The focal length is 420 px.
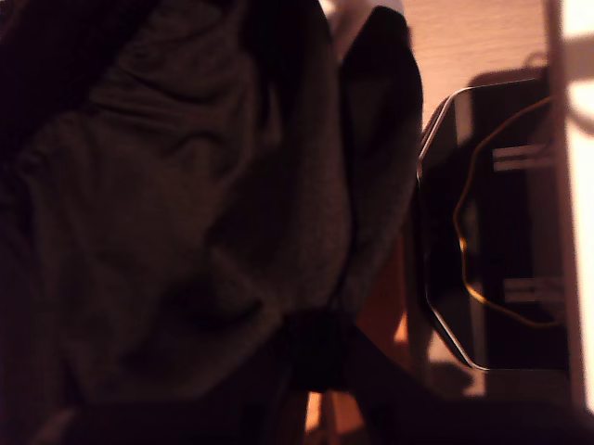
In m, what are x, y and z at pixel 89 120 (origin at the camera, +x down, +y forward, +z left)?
(-0.068, 0.257, 0.133)

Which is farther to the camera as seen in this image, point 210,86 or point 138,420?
point 210,86

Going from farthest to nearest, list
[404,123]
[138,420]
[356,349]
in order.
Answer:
[404,123] > [356,349] > [138,420]

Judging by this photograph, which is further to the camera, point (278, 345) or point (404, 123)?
point (404, 123)

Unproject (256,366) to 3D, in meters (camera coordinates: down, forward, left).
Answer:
(0.030, 0.093, 0.011)

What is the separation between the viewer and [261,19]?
22.4cm

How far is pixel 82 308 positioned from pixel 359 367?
214 mm

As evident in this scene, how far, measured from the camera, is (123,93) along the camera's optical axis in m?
0.251

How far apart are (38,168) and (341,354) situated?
0.248 meters

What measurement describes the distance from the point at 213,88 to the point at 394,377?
0.200 m

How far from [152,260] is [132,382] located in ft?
0.222

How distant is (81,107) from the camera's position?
0.845ft

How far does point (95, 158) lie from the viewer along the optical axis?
0.841 feet

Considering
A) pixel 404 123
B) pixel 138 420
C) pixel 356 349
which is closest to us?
pixel 138 420

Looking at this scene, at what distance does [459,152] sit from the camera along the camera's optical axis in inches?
8.54

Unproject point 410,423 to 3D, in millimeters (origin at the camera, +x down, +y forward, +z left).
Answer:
(25, 54, -13)

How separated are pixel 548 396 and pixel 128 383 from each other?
0.220 metres

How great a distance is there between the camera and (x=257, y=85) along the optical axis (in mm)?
224

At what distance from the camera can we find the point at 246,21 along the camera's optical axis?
0.228m

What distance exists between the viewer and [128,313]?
0.790 ft

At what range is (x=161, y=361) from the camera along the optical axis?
0.231 m

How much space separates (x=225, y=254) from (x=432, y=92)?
0.139 meters

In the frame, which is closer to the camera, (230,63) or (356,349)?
(356,349)
